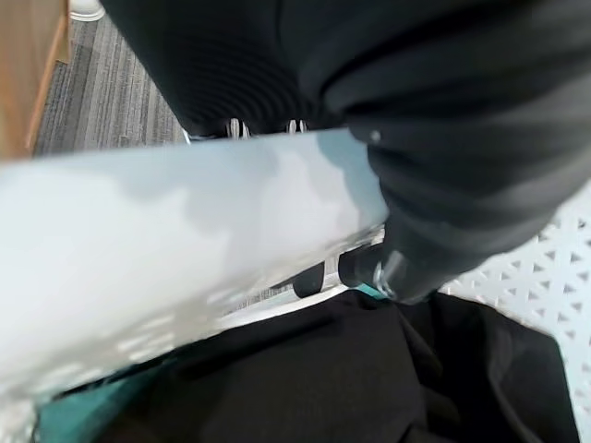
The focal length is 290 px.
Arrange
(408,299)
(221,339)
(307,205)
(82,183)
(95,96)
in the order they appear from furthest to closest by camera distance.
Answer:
1. (95,96)
2. (221,339)
3. (408,299)
4. (307,205)
5. (82,183)

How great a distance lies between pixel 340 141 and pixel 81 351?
80 mm

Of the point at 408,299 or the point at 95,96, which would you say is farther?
the point at 95,96

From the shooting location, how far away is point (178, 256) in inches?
2.41

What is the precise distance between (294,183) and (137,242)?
36 millimetres

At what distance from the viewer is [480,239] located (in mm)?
61

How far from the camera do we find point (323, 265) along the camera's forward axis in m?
0.116

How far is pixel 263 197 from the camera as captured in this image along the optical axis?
0.066m

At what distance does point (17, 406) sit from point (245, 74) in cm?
12.5

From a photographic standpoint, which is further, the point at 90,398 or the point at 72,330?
the point at 90,398

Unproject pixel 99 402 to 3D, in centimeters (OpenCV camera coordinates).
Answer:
(-7.7, 6.2, 10.9)

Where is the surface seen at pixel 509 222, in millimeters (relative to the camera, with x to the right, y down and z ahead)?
(41, -3, 56)

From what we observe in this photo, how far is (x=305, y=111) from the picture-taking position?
73 mm

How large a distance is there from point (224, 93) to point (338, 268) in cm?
7.5

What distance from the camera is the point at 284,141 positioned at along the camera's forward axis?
0.067 metres

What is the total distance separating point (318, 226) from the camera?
0.075 m

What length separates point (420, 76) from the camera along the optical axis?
0.047 meters

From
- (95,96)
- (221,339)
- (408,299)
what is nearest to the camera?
(408,299)

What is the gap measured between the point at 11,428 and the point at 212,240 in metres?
0.101

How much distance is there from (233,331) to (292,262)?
65mm

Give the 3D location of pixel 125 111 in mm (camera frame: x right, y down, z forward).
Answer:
(-435, -316, 709)

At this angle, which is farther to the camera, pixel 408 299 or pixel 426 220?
pixel 408 299

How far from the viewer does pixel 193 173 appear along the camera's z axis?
59 millimetres
